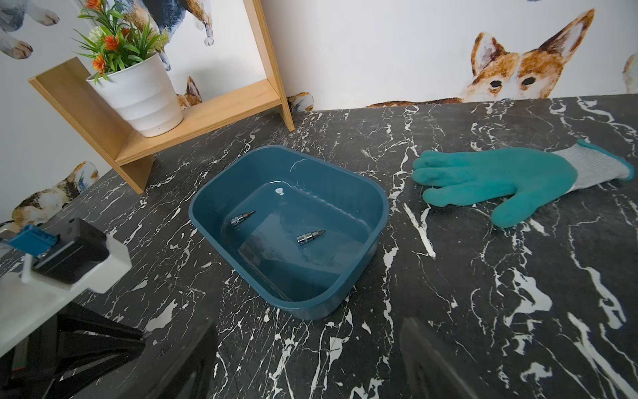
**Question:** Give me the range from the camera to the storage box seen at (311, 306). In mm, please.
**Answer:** 182

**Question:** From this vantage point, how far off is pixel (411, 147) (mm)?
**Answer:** 383

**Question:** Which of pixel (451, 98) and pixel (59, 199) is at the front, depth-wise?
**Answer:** pixel (451, 98)

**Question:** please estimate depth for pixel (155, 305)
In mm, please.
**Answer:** 293

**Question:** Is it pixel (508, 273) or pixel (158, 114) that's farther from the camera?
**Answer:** pixel (158, 114)

